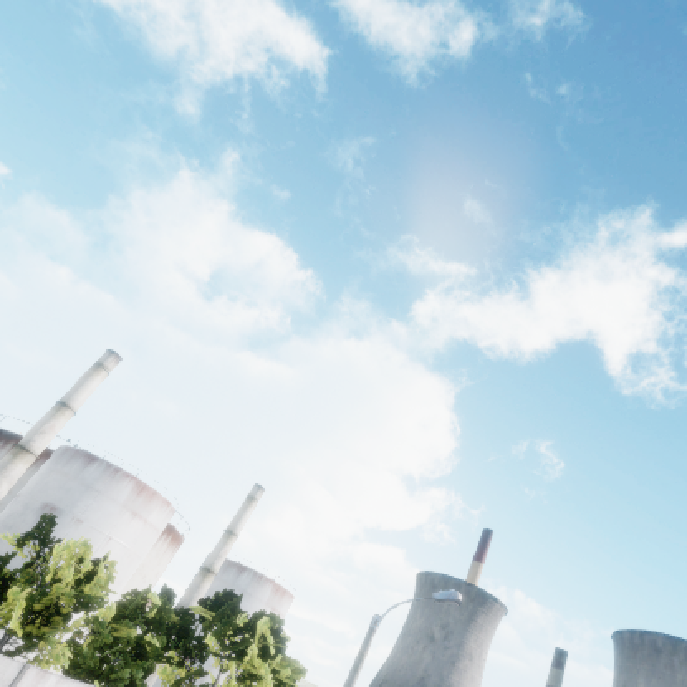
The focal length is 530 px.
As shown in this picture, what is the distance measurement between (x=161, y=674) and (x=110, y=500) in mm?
26704

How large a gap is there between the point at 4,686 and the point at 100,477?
37.5 m

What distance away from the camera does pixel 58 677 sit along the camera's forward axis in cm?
1798

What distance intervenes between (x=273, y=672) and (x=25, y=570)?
1425 cm

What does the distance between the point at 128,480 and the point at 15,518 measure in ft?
30.5

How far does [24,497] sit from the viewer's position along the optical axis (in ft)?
170

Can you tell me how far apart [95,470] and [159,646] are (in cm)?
3072

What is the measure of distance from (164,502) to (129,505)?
148 inches

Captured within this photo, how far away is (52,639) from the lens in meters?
20.0

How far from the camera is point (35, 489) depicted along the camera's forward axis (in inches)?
2046

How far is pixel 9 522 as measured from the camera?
49.9m

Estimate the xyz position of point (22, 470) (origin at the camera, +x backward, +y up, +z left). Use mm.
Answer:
(-47148, -11270, 26211)

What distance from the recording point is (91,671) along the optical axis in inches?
951

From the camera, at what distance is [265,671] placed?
2742 cm

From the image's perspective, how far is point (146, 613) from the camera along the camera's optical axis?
83.7ft

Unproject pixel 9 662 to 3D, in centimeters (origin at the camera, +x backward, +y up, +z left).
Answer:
(-1694, -1015, 1025)

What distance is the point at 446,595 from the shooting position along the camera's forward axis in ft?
48.5

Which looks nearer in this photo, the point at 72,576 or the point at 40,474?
the point at 72,576

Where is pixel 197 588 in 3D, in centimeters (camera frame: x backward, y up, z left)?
(-5884, -2794, 1581)
